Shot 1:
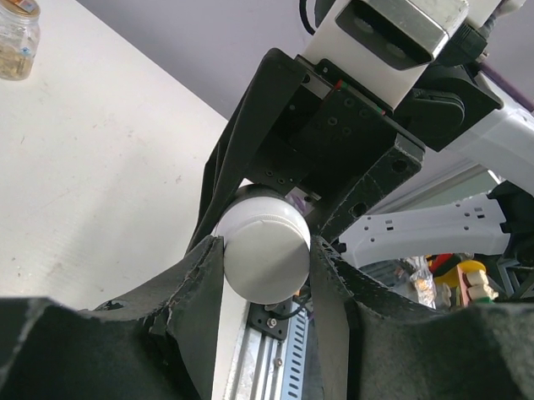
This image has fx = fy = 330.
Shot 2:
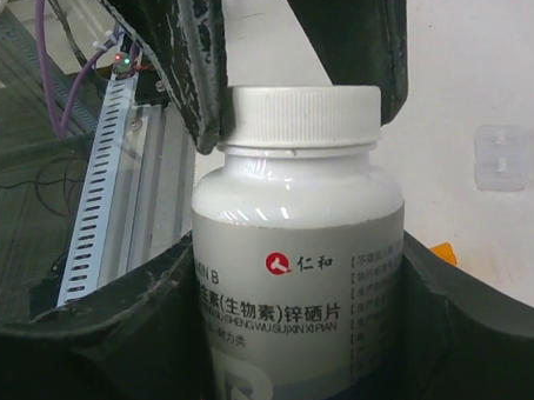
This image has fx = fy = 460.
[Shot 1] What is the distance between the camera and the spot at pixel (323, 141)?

Maybe 19.3 centimeters.

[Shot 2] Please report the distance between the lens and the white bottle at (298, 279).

Roughly 9.2 centimeters from the viewpoint.

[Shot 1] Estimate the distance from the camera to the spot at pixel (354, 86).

Maybe 17.6 centimeters.

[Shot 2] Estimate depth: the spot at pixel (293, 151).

Its depth is about 9.3 centimeters.

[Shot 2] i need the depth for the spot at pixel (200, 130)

Somewhere near 9.4 centimeters.

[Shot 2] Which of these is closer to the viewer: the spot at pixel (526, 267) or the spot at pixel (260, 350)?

The spot at pixel (260, 350), by the look of it.

